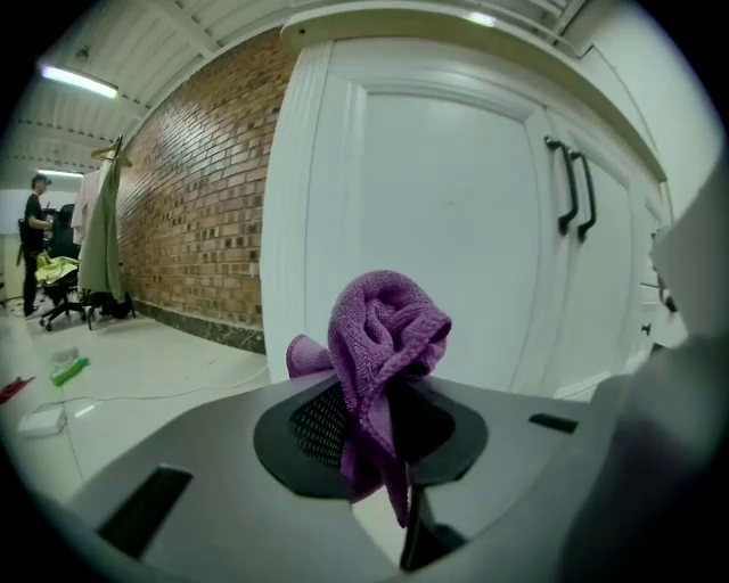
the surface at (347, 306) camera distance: 88 millimeters
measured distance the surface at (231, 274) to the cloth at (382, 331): 877 millimeters
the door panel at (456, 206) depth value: 136 millimeters
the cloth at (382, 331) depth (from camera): 87 millimeters
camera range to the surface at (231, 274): 686 millimeters
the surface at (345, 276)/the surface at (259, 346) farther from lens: The surface at (259, 346)
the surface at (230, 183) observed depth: 626 millimeters
